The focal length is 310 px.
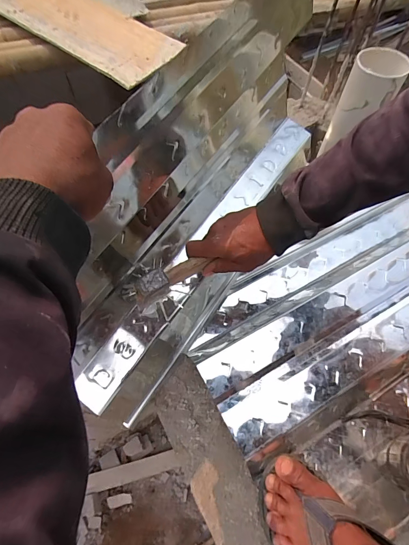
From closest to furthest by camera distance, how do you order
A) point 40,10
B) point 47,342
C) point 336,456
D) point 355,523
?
1. point 47,342
2. point 355,523
3. point 336,456
4. point 40,10

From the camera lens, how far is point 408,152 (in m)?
0.292

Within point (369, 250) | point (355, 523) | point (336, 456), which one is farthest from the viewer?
point (369, 250)

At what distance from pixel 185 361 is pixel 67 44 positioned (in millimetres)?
823

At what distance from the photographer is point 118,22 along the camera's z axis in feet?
2.655

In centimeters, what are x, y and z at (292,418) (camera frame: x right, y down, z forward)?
(12.2, 20.2, 44.4)

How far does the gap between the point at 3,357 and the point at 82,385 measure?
37.8cm

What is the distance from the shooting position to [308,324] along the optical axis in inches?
19.83

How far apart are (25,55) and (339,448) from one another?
44.42 inches

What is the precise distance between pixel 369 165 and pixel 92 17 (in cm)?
93.4

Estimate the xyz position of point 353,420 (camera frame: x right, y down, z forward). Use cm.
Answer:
(22.4, 22.1, 48.3)

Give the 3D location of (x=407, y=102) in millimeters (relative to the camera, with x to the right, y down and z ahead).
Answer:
(192, -162, 291)

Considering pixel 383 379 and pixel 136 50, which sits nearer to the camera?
pixel 383 379

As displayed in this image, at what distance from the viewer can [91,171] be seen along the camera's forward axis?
197 millimetres

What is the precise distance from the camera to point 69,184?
0.179 m

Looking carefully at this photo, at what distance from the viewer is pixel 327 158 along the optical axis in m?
0.341

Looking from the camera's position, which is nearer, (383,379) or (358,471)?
(358,471)

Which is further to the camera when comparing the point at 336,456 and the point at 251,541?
the point at 336,456

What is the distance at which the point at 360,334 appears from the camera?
0.499 meters

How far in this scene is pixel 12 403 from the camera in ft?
0.295

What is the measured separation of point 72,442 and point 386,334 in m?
0.510

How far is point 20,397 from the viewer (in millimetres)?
92

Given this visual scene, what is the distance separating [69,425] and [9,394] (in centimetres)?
2.9
